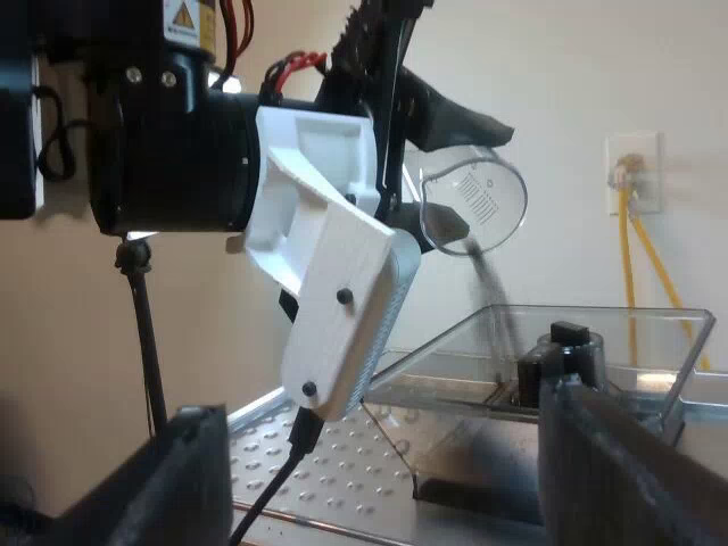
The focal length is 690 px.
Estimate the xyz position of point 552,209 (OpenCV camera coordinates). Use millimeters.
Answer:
(284, -121, 1110)

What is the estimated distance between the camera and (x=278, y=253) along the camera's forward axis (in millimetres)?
268

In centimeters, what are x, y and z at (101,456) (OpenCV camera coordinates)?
(-79.6, 50.0, 204.9)

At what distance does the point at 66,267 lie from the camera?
1909mm

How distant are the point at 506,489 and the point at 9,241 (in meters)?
2.065

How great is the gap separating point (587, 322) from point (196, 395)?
144.0 centimetres

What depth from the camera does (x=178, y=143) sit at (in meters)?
0.256

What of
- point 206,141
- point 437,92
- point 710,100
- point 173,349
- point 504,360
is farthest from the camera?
point 173,349

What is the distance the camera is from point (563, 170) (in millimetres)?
1089

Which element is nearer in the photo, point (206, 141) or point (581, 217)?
point (206, 141)

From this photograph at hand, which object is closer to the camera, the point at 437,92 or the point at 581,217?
the point at 437,92

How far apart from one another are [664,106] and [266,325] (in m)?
0.901

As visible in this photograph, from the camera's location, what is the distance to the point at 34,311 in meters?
2.046

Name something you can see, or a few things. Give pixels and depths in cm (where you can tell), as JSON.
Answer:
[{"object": "bean hopper", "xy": [648, 341], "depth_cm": 39.2}, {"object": "wall socket", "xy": [634, 170], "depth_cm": 103.7}, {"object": "measuring glass", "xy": [474, 199]}, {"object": "espresso machine", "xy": [319, 456]}, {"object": "pale wall", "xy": [570, 68], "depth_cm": 105.6}]

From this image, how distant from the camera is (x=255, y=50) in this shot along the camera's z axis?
137.5 centimetres

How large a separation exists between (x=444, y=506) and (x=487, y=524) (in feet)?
0.087

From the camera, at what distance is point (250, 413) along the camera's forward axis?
0.464m

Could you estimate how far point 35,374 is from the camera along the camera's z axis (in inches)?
83.82
